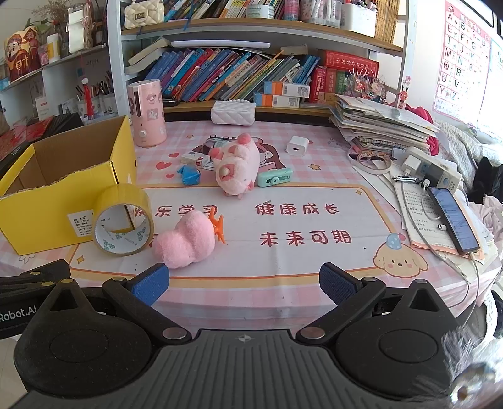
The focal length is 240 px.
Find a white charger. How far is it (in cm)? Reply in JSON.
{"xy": [297, 146], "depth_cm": 50.2}
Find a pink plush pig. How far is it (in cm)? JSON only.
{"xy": [237, 168], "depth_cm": 35.1}
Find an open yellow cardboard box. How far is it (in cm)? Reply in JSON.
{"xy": [56, 200], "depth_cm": 23.6}
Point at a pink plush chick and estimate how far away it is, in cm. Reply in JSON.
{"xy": [185, 240], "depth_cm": 25.4}
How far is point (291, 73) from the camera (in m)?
0.667
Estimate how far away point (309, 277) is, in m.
0.267
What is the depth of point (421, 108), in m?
0.606
